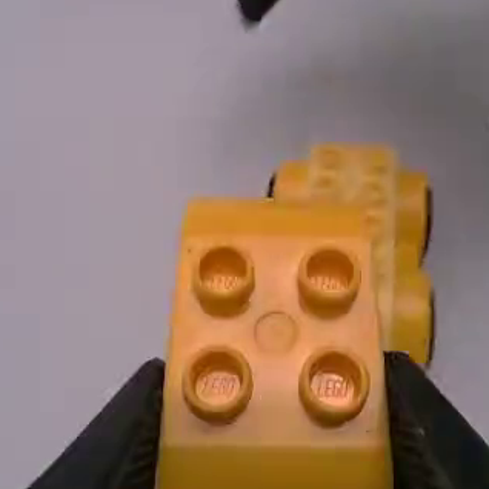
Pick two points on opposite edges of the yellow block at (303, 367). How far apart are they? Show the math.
True size ≈ 3.1 cm
Opposite edges: (166, 367), (382, 367)
Apparent size = 382 - 166 = 216 px
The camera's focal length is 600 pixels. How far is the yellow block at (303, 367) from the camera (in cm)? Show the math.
Depth = focal length × true size / apparent size = 600 × 3.1 / 216 = 8.6 cm
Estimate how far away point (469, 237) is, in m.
0.240
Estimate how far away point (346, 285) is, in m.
0.095
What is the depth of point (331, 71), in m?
0.334
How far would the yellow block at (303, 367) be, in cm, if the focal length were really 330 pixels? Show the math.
Depth = focal length × true size / apparent size = 330 × 3.1 / 216 = 4.7 cm
